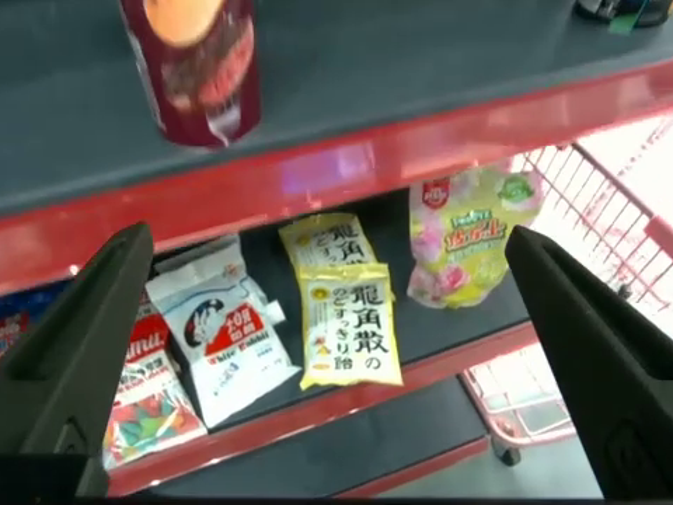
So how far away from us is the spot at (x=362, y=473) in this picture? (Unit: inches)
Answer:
Around 36.0 in
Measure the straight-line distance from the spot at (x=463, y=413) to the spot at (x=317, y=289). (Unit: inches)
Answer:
Around 20.7 in
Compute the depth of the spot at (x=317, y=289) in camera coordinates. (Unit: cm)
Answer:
Around 67.6 cm
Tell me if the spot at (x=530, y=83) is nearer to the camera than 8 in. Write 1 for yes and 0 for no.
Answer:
0
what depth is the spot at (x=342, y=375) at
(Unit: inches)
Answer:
Around 23.5 in
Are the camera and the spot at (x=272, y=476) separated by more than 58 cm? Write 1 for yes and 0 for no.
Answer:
1
